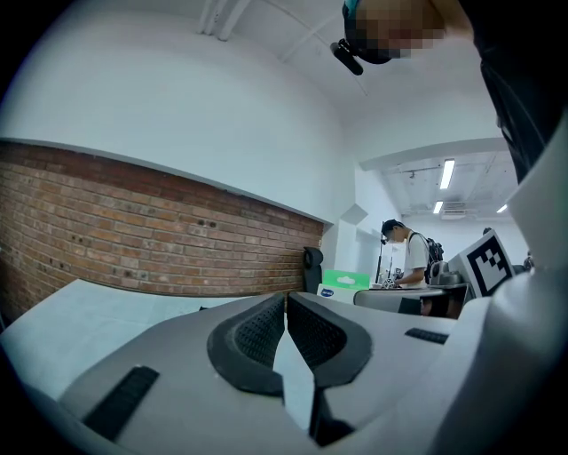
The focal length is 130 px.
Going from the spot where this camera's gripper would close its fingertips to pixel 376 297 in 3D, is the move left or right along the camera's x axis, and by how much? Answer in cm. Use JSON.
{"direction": "right", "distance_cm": 9.7}

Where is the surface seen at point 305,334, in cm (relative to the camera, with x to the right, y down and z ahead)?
(1.5, 7.6, 7.9)

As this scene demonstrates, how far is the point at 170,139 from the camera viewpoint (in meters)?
0.47

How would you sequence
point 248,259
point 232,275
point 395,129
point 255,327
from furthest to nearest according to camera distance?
point 395,129 > point 248,259 > point 232,275 > point 255,327

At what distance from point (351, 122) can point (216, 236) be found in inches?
79.65

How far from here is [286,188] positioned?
91.7 centimetres

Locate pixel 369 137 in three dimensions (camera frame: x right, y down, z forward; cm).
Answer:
(95.3, -100.4, 119.2)

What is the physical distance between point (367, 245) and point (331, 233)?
3.817 ft

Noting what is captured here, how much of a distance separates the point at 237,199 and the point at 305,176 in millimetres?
567

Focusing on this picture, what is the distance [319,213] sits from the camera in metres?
1.15

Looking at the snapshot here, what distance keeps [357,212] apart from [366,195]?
261 millimetres

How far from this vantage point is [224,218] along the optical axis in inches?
31.20

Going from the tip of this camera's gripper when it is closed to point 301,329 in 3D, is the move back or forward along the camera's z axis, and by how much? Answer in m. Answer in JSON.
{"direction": "back", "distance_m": 0.026}

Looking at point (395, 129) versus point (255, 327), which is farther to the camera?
point (395, 129)

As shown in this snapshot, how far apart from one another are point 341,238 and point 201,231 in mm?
1204

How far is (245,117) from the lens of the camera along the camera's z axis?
2.326 feet

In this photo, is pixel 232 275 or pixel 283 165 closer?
pixel 232 275

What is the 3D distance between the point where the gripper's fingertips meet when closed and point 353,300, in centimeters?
9.9

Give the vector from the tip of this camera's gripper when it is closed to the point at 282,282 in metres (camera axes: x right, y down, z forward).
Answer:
(-0.024, 0.409, 0.961)

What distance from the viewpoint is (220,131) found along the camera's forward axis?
0.62 meters

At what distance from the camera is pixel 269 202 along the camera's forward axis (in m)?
0.89

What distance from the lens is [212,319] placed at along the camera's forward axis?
0.208 feet

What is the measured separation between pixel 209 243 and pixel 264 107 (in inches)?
40.20

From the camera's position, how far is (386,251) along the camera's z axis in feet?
7.32

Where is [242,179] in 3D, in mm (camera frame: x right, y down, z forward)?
(-238, -273, 724)

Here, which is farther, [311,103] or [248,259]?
[311,103]

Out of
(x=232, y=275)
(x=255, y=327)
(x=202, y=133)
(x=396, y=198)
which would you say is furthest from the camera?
(x=396, y=198)
